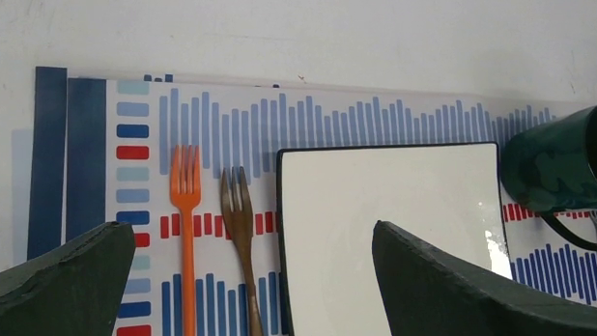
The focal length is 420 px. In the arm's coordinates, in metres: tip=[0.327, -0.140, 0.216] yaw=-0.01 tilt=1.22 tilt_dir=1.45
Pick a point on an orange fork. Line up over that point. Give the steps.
Orange fork: at (186, 253)
Spot straight below the gripper: (187, 276)
Gap right in the image ≈ -0.002 m
Gap up in the image ≈ 0.017 m
Image right, in the arm's axes = (cos(yaw), sin(yaw)) = (cos(-0.01), sin(-0.01)) = (1.000, -0.010)
Image up, in the arm's axes = (-sin(yaw), cos(yaw)) = (0.010, 1.000)
Move = gap right × image right + gap up × image up = -0.002 × (1.000, -0.010) + 0.017 × (0.010, 1.000) = (-0.002, 0.017) m
New position = tip + move = (0.327, -0.140) + (-0.002, 0.017) = (0.325, -0.123) m
Distance to move = √((-0.002)² + 0.017²) = 0.017 m
Lined up before moving (within 0.02 m)? 0.017 < 0.02, so yes
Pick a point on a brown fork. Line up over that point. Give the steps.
Brown fork: at (244, 263)
Spot straight below the gripper: (187, 276)
Gap right in the image ≈ 0.044 m
Gap up in the image ≈ 0.011 m
Image right, in the arm's axes = (cos(yaw), sin(yaw)) = (cos(-0.01), sin(-0.01)) = (1.000, -0.010)
Image up, in the arm's axes = (-sin(yaw), cos(yaw)) = (0.010, 1.000)
Move = gap right × image right + gap up × image up = 0.044 × (1.000, -0.010) + 0.011 × (0.010, 1.000) = (0.044, 0.011) m
New position = tip + move = (0.327, -0.140) + (0.044, 0.011) = (0.371, -0.129) m
Distance to move = √(0.044² + 0.011²) = 0.045 m
Lined up before moving (within 0.02 m)? 0.045 ≥ 0.02, so no
